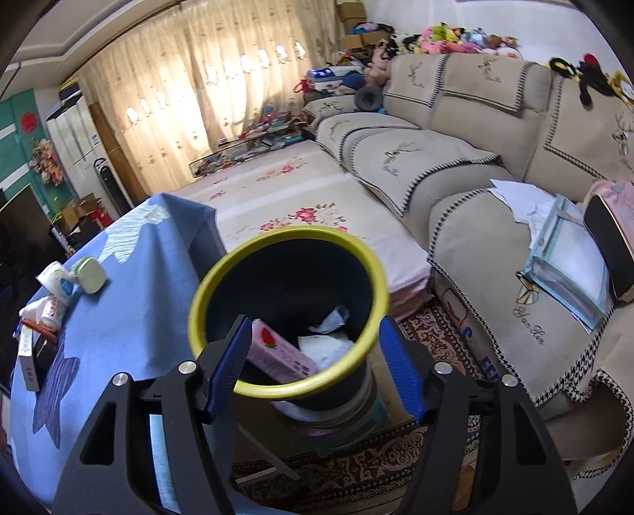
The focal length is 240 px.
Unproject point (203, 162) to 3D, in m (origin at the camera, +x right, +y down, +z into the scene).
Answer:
(-1.219, -1.060, 2.333)

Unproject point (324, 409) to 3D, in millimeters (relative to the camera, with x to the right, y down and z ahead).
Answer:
(17, 266, 373)

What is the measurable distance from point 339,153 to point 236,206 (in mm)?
746

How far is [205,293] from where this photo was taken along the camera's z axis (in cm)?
29.3

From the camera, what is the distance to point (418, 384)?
0.220 ft

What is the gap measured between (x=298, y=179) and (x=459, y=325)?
1320 mm

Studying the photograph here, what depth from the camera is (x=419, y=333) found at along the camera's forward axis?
857mm

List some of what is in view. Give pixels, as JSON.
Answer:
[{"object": "flat box", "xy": [28, 357]}, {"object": "white tub", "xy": [60, 281]}, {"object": "round green-lidded tub", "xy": [91, 273]}]

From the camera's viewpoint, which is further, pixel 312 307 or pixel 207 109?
pixel 207 109

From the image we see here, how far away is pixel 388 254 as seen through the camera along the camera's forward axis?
920mm

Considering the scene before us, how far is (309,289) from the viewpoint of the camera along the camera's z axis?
0.387 m

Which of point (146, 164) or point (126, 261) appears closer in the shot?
point (126, 261)

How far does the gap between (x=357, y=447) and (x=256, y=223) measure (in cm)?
116.2

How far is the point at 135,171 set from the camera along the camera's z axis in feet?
7.262

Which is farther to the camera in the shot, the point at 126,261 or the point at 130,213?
the point at 130,213

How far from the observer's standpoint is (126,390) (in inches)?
2.08

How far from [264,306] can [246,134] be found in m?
2.457

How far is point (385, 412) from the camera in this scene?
58.6 centimetres
